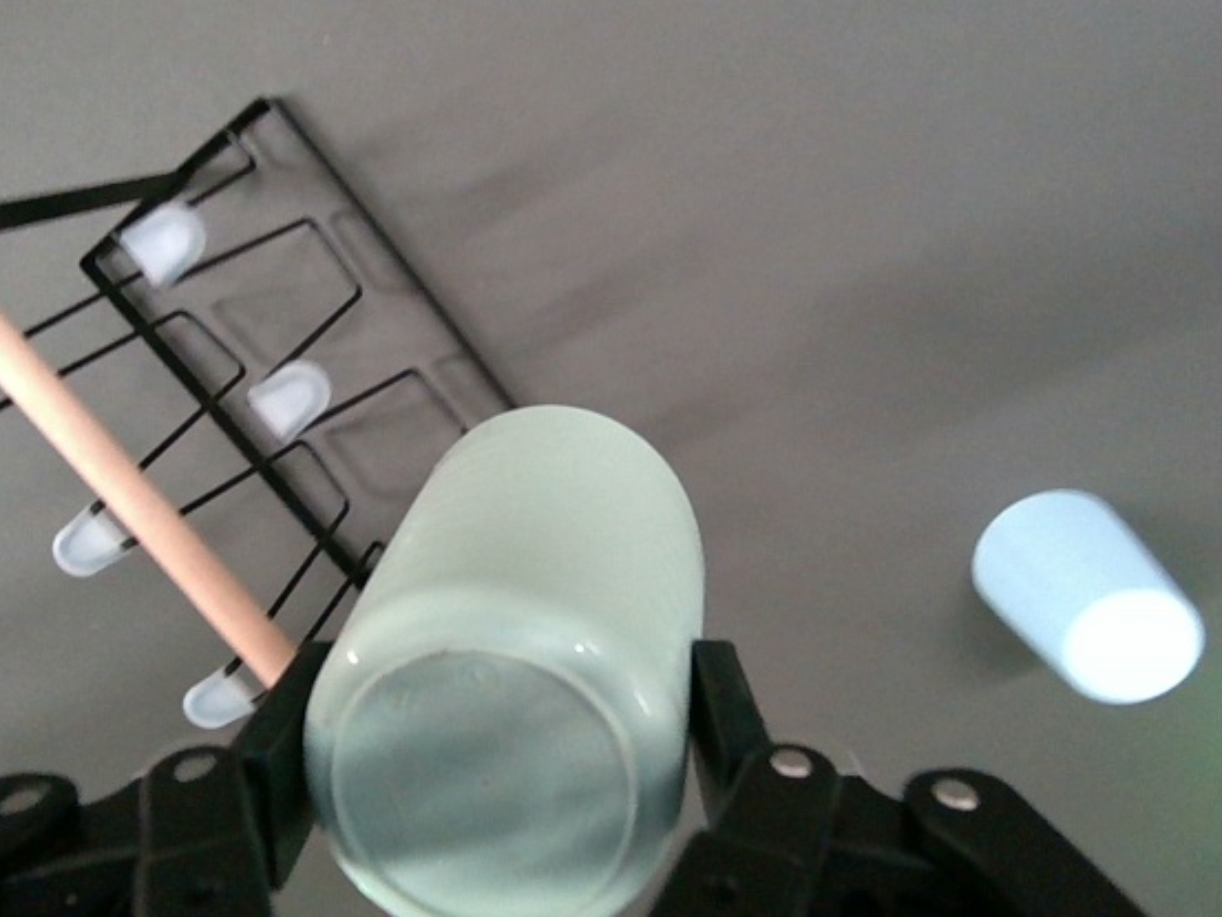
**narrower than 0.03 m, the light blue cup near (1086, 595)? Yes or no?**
no

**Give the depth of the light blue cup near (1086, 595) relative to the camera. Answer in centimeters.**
around 37.1 cm

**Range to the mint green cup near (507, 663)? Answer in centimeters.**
around 11.5 cm

